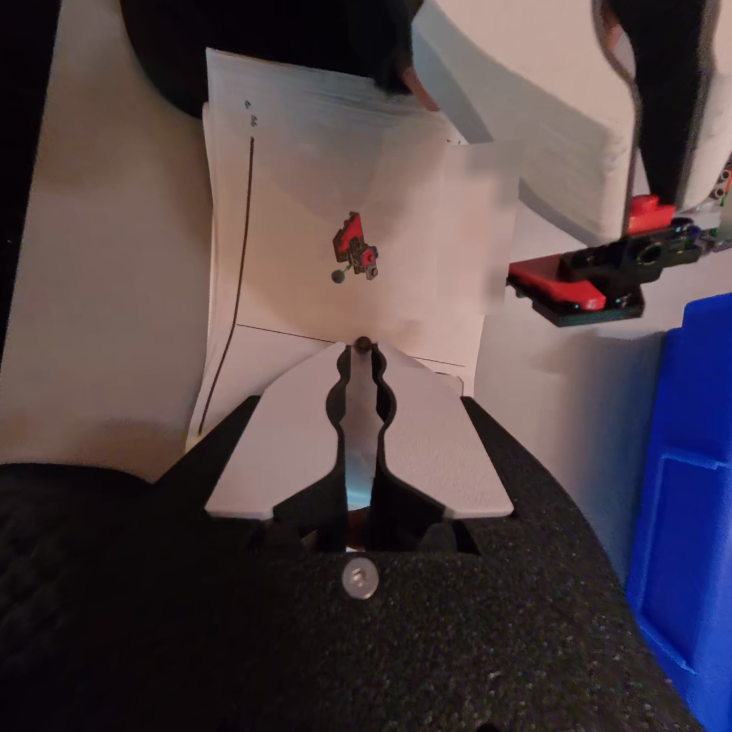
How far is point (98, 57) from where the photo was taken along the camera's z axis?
144mm

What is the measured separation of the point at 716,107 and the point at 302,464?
3.97 inches

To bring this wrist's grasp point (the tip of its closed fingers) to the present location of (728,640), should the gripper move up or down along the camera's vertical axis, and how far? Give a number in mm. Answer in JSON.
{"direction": "down", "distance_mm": 107}

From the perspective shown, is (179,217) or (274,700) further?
(179,217)

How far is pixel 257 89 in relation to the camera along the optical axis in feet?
0.443

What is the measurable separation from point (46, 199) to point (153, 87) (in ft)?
0.242

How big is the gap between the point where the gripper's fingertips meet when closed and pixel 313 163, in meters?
0.089

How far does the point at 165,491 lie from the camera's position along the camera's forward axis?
6.7 centimetres

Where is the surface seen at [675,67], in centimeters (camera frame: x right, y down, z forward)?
(5.4, -5.2, 5.3)

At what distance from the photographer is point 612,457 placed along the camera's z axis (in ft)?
0.522

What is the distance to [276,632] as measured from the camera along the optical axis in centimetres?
4.4

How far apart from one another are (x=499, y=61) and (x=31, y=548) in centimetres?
23.2

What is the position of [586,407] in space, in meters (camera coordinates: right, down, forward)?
(0.113, 0.021, 0.158)

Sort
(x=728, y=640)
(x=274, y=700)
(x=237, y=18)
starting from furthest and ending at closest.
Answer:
(x=237, y=18), (x=728, y=640), (x=274, y=700)

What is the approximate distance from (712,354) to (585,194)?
0.368 ft

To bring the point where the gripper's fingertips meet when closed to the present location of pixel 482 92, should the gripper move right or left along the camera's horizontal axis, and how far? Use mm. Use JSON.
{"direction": "right", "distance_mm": 23}

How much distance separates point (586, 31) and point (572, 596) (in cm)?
9.1

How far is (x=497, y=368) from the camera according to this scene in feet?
0.511

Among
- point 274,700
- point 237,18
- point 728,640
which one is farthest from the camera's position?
point 237,18

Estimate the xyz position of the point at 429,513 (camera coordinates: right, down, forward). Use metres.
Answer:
(0.013, 0.031, 0.066)

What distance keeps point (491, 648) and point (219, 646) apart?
0.124ft

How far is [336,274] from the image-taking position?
0.493ft

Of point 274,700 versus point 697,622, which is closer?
point 274,700

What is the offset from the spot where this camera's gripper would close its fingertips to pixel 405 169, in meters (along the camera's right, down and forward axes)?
(0.021, -0.085, 0.003)

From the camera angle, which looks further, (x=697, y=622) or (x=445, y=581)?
(x=697, y=622)

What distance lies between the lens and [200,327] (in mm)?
151

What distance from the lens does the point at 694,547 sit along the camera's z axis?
4.58 inches
